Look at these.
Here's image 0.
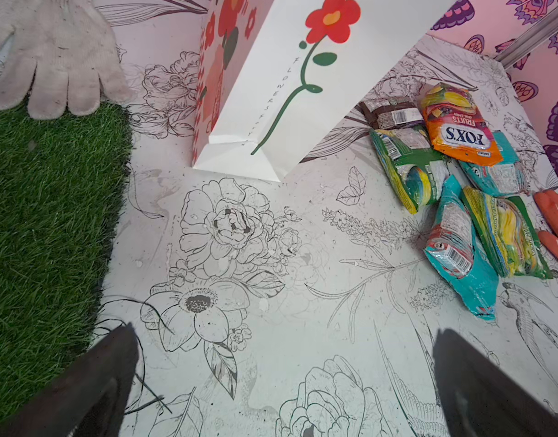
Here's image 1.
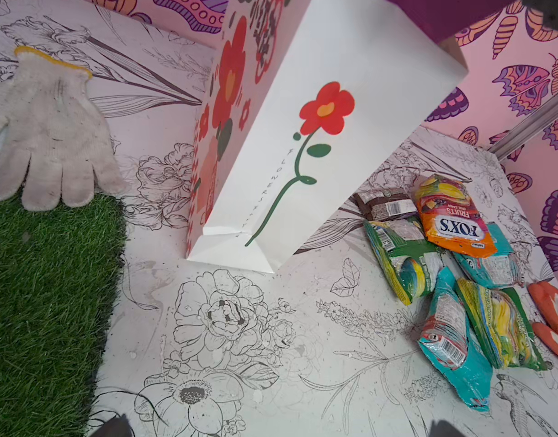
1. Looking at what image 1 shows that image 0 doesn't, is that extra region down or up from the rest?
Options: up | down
up
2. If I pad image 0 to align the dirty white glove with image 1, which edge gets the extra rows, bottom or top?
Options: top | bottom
top
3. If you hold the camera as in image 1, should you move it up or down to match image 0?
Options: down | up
down
